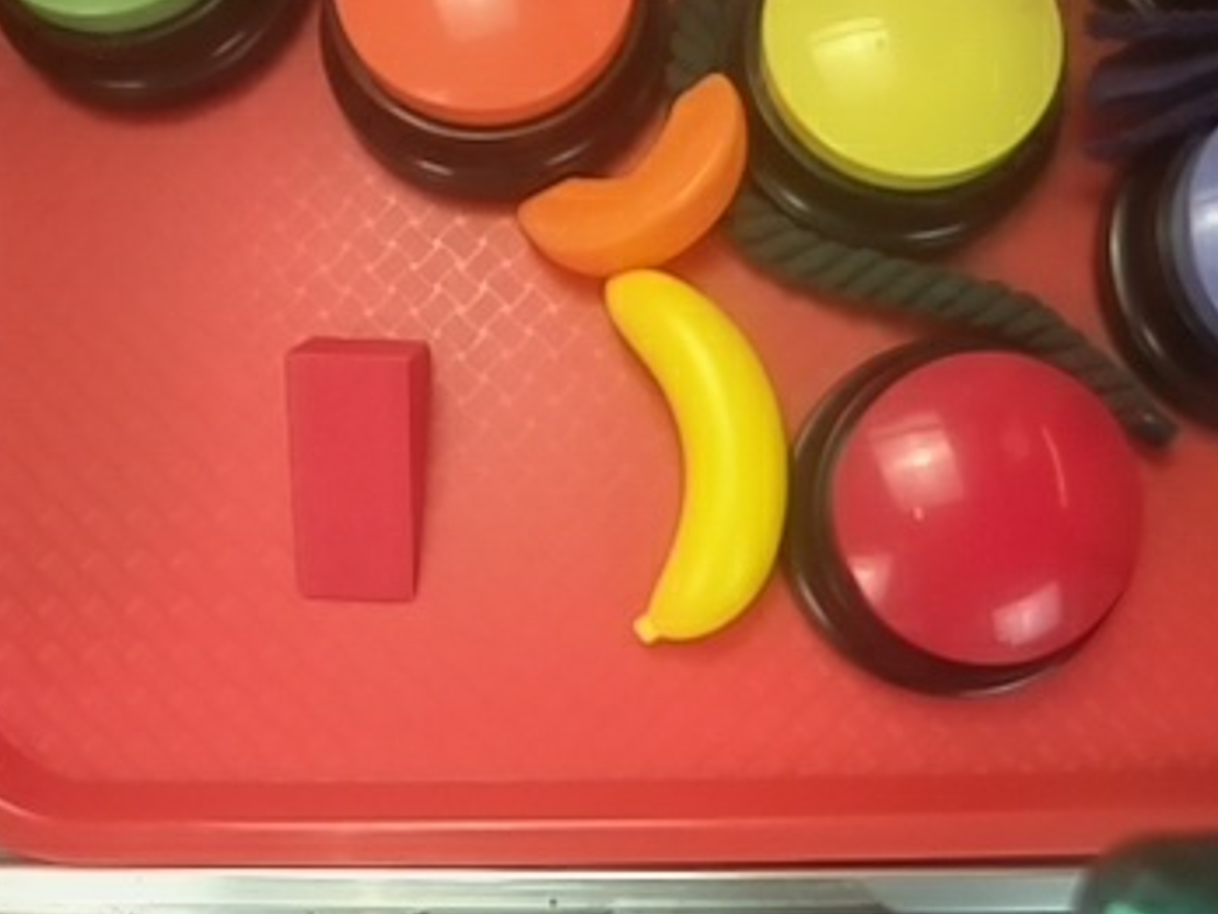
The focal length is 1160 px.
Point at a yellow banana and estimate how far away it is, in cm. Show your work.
Position in the image: (715, 453)
Edges: (688, 284), (719, 629)
Size in pixels = sqrt((719 - 688)^2 + (629 - 284)^2) = 346 px
Physical size ≈ 8.2 cm
Distance = focal length * physical size / size in pixels = 1160 * 8.2 / 346 = 27.5 cm
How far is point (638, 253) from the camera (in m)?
0.27
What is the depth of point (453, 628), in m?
0.29
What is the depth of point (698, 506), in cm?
27.3
